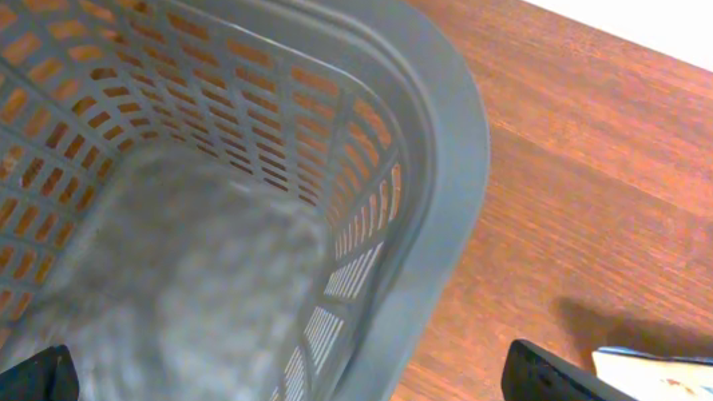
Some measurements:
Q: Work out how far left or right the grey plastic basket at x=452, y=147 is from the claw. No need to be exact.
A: 54 millimeters right
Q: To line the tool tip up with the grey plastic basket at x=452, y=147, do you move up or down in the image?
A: up
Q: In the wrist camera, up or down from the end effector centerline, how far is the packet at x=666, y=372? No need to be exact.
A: 210 millimeters down
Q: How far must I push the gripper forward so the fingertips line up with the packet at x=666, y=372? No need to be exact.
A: roughly 200 millimeters
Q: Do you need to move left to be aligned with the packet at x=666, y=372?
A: no
